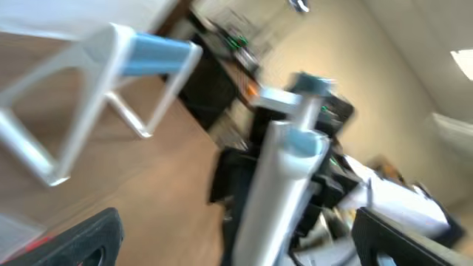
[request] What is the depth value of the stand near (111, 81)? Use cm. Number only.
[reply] 34.4
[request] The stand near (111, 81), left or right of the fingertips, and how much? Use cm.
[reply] 19.1 to the left
